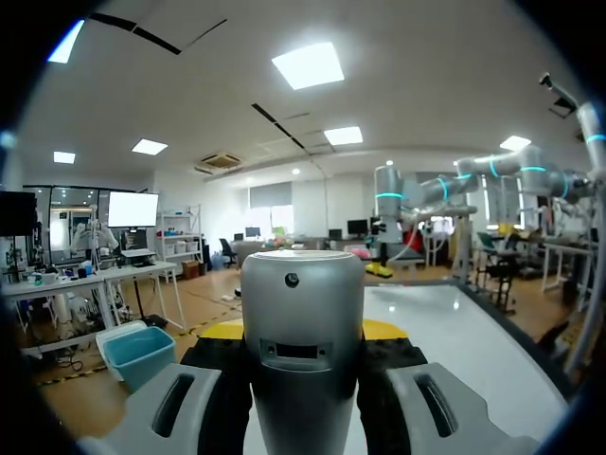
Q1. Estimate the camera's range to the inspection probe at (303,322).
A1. 0.2ft

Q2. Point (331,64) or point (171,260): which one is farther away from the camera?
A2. point (171,260)

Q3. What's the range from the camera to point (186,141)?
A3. 9.0ft

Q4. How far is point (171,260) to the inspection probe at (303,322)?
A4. 16.3ft

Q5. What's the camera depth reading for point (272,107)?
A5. 7.4ft

